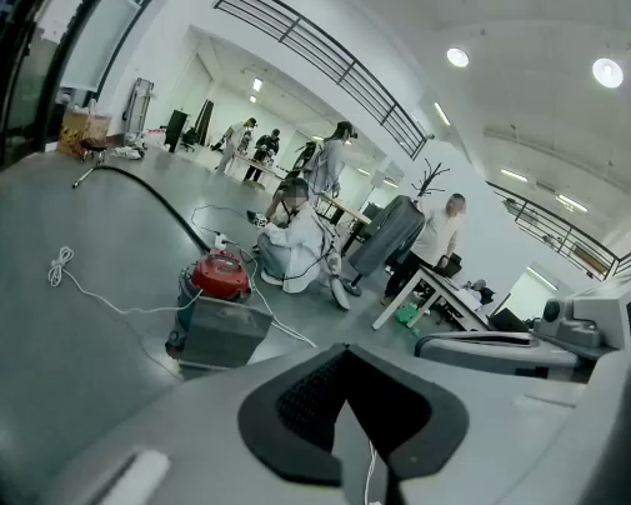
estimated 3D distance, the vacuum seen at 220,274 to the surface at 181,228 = 4 feet
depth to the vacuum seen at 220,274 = 2 feet
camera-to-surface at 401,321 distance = 7 feet
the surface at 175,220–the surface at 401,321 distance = 9 feet
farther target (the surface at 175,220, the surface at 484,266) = the surface at 484,266
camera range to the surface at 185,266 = 4 feet
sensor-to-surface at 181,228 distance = 5 feet
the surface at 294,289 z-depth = 5 feet
